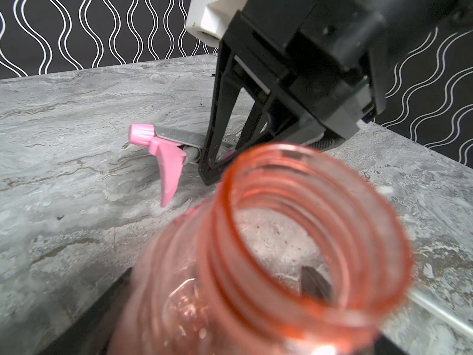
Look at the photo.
Question: For the pink nozzle collar near (165, 149), what's the left/right correction for the gripper?
Answer: 3.9 centimetres to the left.

Question: Would the pink nozzle collar near (165, 149) remain out ahead of the end effector after it moves 3 centimetres forward?
Answer: Yes.

